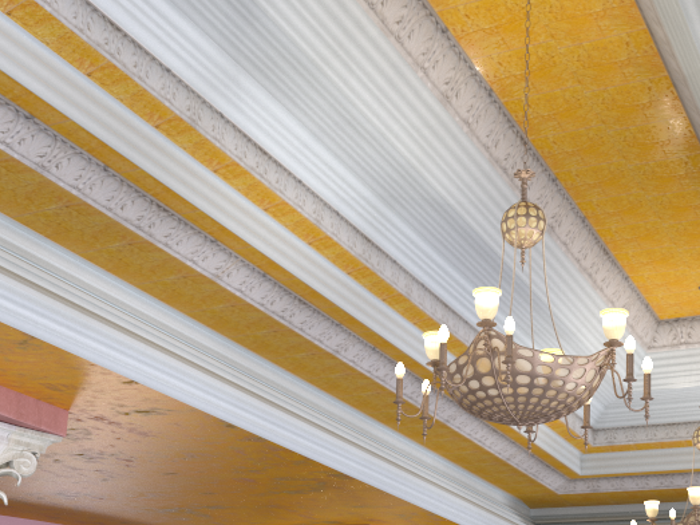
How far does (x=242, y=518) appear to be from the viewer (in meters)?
9.45

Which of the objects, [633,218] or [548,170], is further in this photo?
[633,218]

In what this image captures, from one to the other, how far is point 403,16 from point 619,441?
5.52 meters

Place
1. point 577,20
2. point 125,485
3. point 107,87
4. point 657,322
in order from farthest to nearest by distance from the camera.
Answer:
point 657,322
point 125,485
point 577,20
point 107,87

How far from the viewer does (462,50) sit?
19.9 ft

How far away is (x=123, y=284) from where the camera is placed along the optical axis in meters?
6.12

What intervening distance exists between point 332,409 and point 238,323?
1612mm

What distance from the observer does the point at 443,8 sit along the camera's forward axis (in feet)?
18.9

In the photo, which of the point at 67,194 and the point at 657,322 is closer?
the point at 67,194

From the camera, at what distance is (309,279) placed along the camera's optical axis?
6.28m

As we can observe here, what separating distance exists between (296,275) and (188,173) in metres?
1.00

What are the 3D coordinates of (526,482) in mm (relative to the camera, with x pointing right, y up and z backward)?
(1594, -1970, -10149)

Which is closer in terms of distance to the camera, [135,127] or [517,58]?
[135,127]

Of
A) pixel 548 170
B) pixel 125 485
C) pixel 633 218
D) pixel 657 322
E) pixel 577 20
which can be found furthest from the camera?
pixel 657 322

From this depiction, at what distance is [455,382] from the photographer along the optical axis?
475cm

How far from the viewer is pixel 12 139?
479 centimetres

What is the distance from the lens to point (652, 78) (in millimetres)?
6211

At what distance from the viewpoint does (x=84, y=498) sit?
8.93 m

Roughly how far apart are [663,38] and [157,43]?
92.0 inches

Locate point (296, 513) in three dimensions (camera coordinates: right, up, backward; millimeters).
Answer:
(-436, -2016, -9089)

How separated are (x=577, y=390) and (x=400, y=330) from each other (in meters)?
2.61

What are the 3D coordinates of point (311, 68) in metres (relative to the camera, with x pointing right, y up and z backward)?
(-0.17, 0.84, -5.38)

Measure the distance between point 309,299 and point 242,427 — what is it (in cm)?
85
